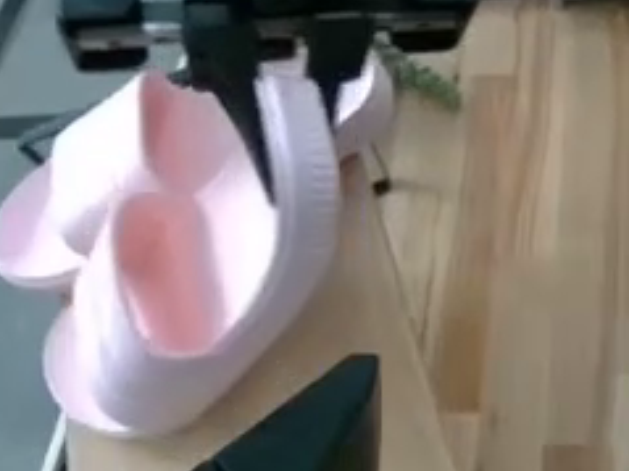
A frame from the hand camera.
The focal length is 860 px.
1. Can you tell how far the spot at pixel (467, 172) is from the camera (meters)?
0.665
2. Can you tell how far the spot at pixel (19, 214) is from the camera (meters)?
0.535
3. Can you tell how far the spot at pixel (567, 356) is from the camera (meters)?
0.559
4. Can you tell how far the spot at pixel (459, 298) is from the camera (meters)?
0.611
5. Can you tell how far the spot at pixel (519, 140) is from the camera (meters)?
0.661
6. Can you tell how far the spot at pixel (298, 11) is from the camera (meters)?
0.388
